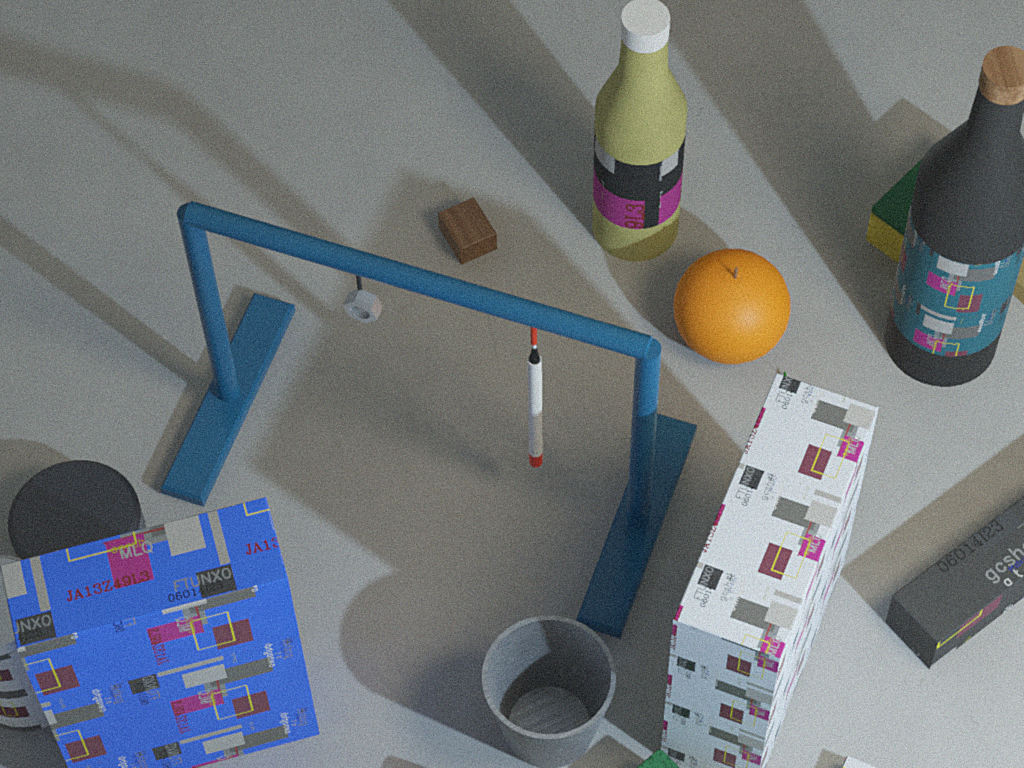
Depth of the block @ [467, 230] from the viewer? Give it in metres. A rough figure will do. Approximately 1.8 m
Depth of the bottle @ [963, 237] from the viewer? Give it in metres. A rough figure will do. Approximately 1.6 m
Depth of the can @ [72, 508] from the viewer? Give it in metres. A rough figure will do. Approximately 1.6 m
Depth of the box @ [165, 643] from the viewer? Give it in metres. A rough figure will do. Approximately 1.4 m
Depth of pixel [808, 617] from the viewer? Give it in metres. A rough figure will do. Approximately 1.5 m
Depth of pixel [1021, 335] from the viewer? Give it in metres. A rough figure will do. Approximately 1.7 m
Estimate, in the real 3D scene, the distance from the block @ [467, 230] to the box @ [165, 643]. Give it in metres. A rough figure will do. Approximately 0.4 m
